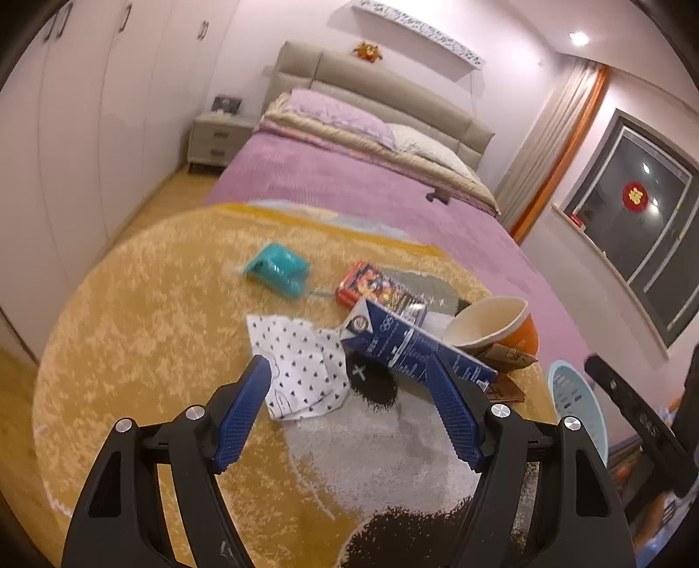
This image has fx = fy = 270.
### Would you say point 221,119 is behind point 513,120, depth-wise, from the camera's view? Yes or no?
no

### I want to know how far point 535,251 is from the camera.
198 cm

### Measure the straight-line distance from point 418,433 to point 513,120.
291 cm

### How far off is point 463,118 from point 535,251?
132 cm

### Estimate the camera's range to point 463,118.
179 cm

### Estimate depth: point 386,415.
20 cm

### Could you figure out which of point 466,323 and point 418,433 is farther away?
point 466,323

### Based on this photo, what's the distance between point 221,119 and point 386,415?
208 cm

